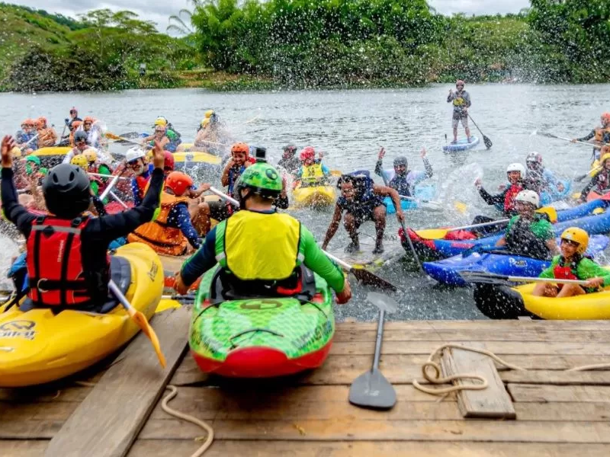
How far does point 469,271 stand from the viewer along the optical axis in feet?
19.8

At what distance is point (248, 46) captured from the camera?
178 ft

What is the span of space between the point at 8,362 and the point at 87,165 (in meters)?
5.94

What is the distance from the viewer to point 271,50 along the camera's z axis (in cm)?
5280

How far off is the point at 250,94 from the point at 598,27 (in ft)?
107

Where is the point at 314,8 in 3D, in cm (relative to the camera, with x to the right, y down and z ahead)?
(90, -2054, 5271)

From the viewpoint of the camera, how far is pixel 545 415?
2765mm

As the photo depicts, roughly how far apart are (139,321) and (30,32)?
81.1 m

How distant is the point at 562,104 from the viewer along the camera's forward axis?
31990 mm

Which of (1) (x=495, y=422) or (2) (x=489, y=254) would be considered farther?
(2) (x=489, y=254)

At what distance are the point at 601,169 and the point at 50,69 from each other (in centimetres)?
5095

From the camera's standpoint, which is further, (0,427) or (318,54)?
(318,54)

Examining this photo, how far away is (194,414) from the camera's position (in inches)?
115

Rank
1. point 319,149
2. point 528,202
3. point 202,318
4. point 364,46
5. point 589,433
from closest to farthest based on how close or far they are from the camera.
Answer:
point 589,433
point 202,318
point 528,202
point 319,149
point 364,46

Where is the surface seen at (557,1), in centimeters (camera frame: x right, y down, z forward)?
(2280, -2053, 5044)

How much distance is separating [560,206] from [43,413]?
32.1 ft

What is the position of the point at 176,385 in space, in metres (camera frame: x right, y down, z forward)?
(-0.73, 0.89, 3.21)

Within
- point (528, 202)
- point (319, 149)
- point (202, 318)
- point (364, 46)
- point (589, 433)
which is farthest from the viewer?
point (364, 46)

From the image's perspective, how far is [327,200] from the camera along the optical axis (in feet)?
37.7

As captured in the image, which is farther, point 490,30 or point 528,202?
point 490,30

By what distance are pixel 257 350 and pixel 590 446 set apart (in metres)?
1.61

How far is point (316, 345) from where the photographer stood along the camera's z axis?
3068 mm

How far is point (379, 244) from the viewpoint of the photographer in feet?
27.7
